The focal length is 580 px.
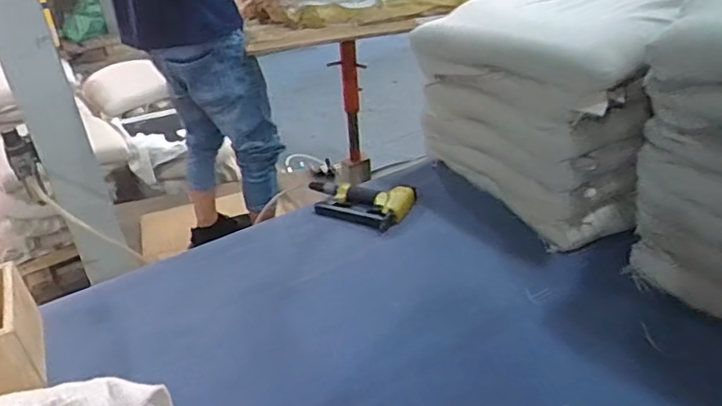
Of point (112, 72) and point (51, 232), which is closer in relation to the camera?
point (51, 232)

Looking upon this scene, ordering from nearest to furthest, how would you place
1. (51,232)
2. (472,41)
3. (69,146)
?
(472,41), (69,146), (51,232)

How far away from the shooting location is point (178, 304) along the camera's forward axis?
1.15 metres

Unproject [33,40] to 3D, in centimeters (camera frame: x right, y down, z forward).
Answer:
(-75.1, -37.3, 133.1)

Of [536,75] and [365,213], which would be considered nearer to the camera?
[536,75]

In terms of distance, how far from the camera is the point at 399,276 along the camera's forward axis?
1.13 m

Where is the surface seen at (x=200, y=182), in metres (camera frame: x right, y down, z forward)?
(-0.516, -0.067, 1.859)

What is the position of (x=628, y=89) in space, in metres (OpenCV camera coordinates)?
(0.428, -0.182, 0.930)

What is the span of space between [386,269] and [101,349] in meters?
0.55

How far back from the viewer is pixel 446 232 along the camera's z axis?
1.18 metres

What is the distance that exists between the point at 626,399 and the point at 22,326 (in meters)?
0.95

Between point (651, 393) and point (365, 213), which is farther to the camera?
point (365, 213)

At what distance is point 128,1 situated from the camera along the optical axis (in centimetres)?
138.5

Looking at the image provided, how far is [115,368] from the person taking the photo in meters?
1.04

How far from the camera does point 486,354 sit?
95.1 centimetres

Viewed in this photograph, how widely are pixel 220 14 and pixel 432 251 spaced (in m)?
0.82

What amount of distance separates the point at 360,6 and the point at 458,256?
30.74 inches

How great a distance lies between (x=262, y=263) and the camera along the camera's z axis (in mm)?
1200

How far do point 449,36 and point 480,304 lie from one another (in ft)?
1.82

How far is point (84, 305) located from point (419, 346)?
63.2 cm

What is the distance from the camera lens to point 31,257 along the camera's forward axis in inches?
88.82

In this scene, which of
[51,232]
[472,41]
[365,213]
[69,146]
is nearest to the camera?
[472,41]

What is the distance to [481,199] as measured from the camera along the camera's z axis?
4.320 ft
